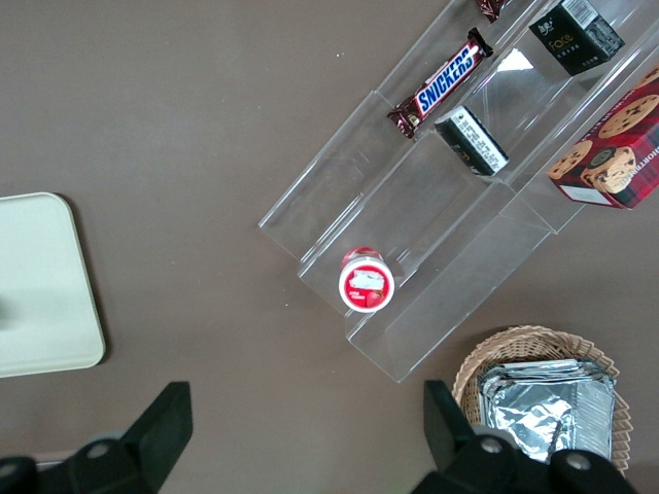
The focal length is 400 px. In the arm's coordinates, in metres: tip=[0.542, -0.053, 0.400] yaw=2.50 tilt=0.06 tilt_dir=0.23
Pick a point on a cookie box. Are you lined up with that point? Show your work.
Cookie box: pixel (610, 169)
Where the gripper would land: (339, 236)
Gap right in the image ≈ 0.219 m
Gap up in the image ≈ 0.083 m
Image right, in the arm's axes = (cos(yaw), sin(yaw)) = (cos(2.50), sin(2.50)) = (-0.801, 0.598)
Image up, in the arm's axes = (-sin(yaw), cos(yaw)) = (-0.598, -0.801)
Move = gap right × image right + gap up × image up = 0.219 × (-0.801, 0.598) + 0.083 × (-0.598, -0.801) = (-0.225, 0.064) m
New position = tip + move = (0.542, -0.053) + (-0.225, 0.064) = (0.317, 0.011) m
Distance to move = √((-0.225)² + 0.064²) = 0.234 m
Lined up (within 0.02 m)? 0.234 ≥ 0.02, so no
